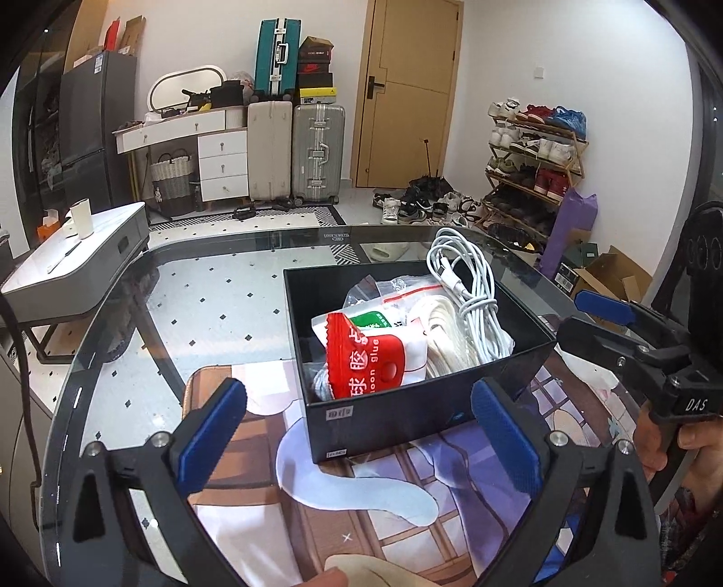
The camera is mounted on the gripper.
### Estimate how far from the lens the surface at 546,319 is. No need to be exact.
302 millimetres

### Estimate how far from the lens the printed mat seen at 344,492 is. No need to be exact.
138 millimetres

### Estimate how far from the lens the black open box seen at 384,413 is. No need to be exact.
133 millimetres

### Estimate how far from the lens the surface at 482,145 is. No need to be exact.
1861 millimetres

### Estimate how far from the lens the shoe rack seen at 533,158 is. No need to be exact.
1206 millimetres

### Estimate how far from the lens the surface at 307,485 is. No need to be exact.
139 millimetres

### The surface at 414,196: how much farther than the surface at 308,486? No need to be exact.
1801 millimetres

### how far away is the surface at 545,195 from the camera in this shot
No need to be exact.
1223 millimetres

